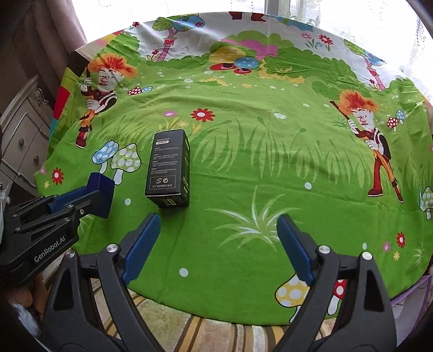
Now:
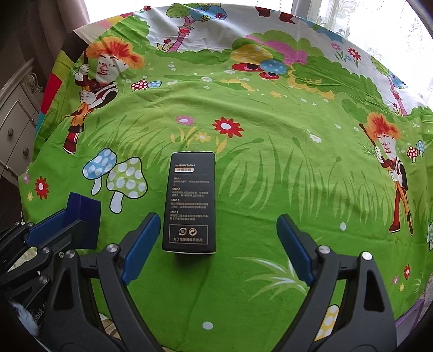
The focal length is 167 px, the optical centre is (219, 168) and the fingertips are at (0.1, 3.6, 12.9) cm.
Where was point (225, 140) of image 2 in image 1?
[199, 124]
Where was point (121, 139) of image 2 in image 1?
[121, 132]
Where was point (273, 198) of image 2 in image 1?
[237, 162]
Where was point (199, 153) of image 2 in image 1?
[174, 130]
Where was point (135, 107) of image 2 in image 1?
[132, 109]
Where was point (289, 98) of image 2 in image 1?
[258, 87]
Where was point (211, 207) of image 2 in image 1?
[179, 163]
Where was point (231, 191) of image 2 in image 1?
[203, 159]
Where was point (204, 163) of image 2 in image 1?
[176, 136]
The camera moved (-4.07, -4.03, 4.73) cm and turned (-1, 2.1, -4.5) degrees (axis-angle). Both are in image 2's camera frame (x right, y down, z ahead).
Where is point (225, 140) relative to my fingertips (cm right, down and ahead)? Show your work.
In image 1: (199, 124)
Lens distortion: small
With the camera's turn undone = (199, 124) rotated by (1, -2.1, 4.5) degrees = (196, 119)
Parallax in x = 196 - 225 = -29 px
Pixels from centre = 196 - 219 = -23 px
Depth = (focal length * move right - pixels from centre * move ahead) / parallax = (167 * (-4.07) - (-23) * 4.73) / (-29) = (-679.69 - (-108.79)) / (-29) = -570.9 / (-29) = 19.7 cm
Right of the camera = (x - centre x) * depth / focal length = (225 - 219) * 19.7 / 167 = 0.7 cm
Down from the camera = (y - centre y) * depth / focal length = (140 - 168) * 19.7 / 167 = -3.3 cm
From the fingertips = (right, down, depth) - fingertips = (0.7, -3.3, 19.7) - (0.1, 3.6, 12.9) = (0.6, -6.9, 6.8) cm
Would closing now pinch that exact spot? no
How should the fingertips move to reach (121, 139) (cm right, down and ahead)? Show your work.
In image 1: (121, 132)
Lens distortion: too large to triangulate
Estimated depth ~ 19.4 cm
Right of the camera ~ -13.1 cm
Down from the camera ~ -3.9 cm
From the fingertips = (right, down, depth) - fingertips = (-13.1, -3.9, 19.4) - (0.1, 3.6, 12.9) = (-13.2, -7.5, 6.5) cm
Would closing now pinch that exact spot? no
